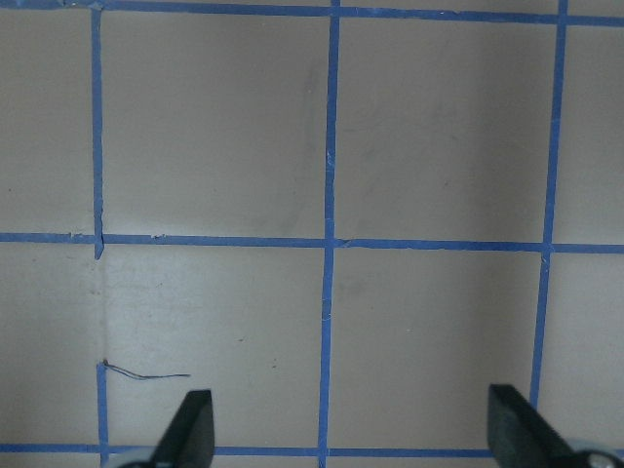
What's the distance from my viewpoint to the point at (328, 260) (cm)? It's roughly 49.2 cm from the lens.
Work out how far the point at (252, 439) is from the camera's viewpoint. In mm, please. Maybe 512 mm.
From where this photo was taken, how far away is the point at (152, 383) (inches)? That's 19.8 in.
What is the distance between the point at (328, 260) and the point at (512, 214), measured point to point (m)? Close to 0.206 m.
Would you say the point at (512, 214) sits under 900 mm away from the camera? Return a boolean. True
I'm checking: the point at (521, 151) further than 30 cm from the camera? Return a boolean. True
